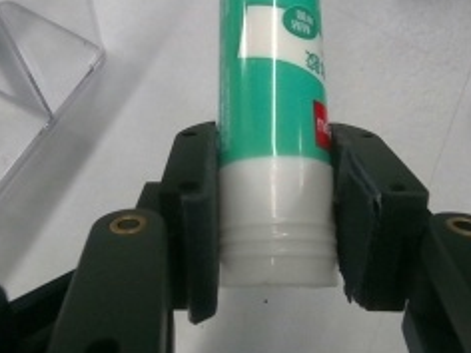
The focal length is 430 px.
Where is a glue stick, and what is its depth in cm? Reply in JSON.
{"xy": [276, 222], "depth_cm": 7.8}
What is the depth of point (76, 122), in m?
0.184
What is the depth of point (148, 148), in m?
0.185
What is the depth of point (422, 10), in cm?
23.3
